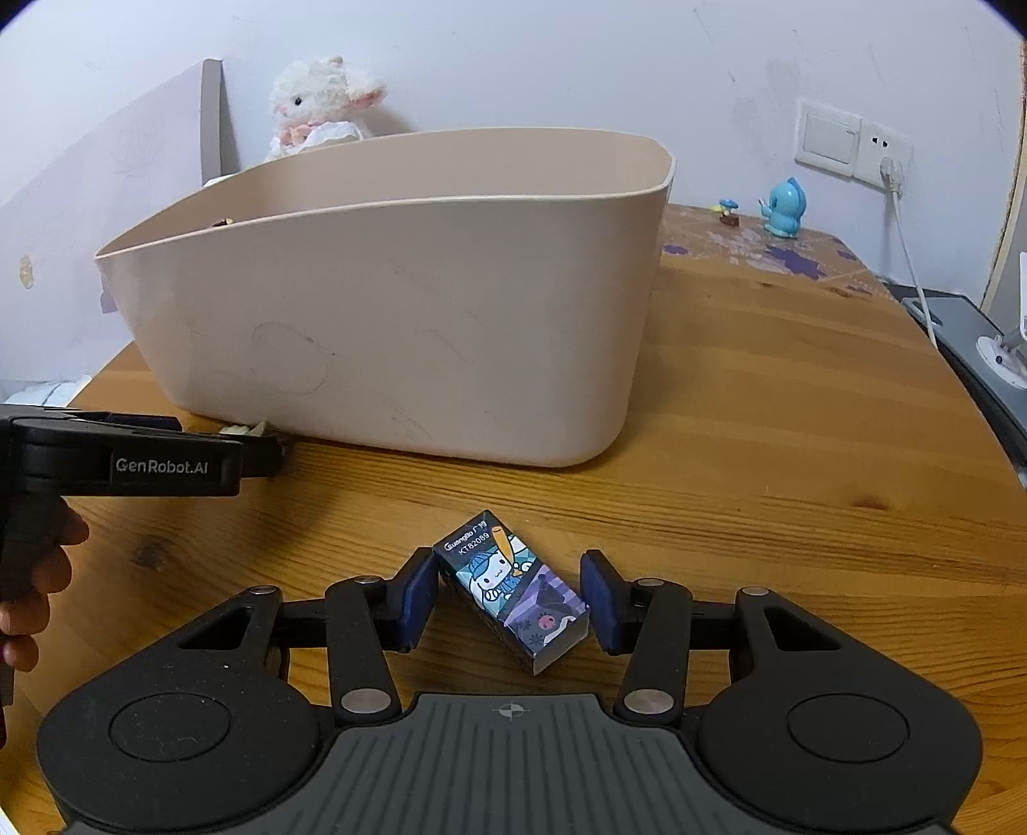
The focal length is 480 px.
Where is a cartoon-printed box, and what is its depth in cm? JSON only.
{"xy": [526, 604], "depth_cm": 12.3}
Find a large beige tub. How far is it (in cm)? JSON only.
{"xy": [447, 291], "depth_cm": 13.8}
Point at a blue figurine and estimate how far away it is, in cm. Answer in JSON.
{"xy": [786, 207], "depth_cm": 42.2}
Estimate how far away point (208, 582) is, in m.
0.17
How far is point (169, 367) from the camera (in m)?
0.20
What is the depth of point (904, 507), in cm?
17.6
